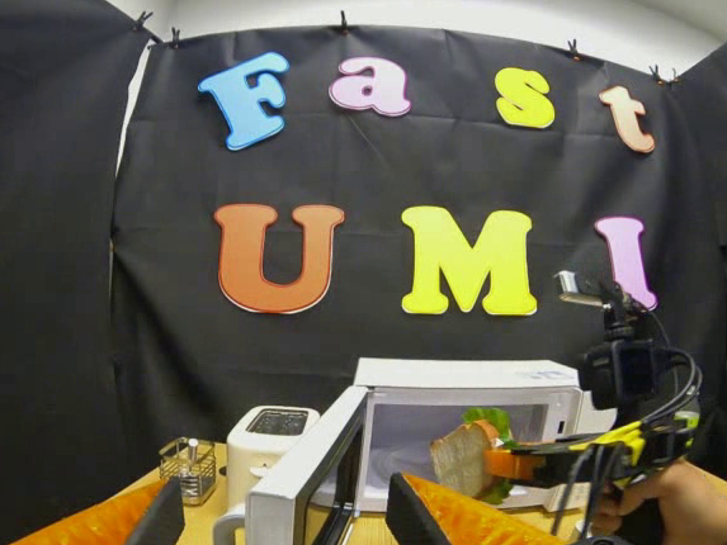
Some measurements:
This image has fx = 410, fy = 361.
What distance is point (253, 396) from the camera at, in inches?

34.4 in

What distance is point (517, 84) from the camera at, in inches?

40.7 in

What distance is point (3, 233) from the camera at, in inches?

21.6 in

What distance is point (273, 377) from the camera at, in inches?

34.9 in

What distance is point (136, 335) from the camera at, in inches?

34.4 in

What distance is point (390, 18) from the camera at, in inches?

42.9 in

